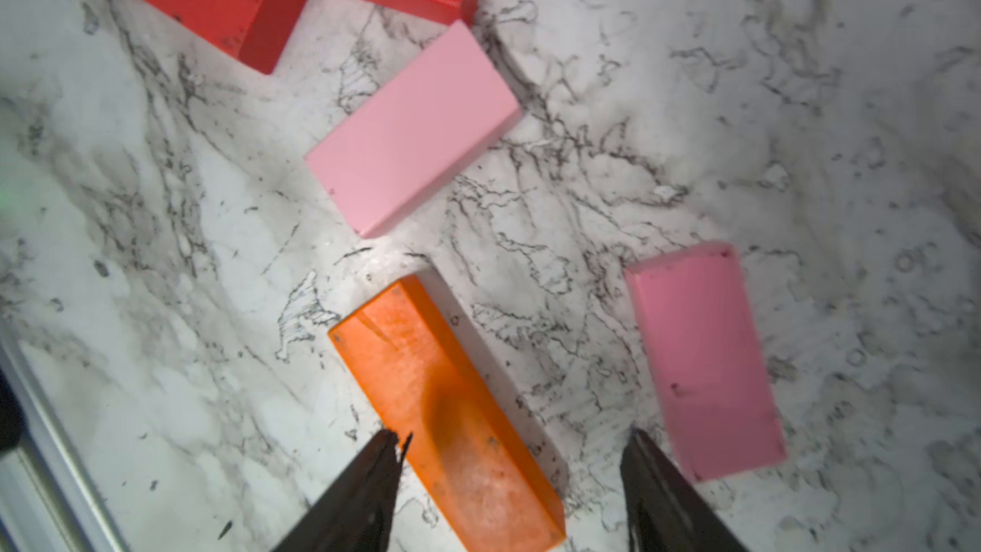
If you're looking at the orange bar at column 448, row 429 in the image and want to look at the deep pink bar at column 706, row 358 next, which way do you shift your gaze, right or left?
right
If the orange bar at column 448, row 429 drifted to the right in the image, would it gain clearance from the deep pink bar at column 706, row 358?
no
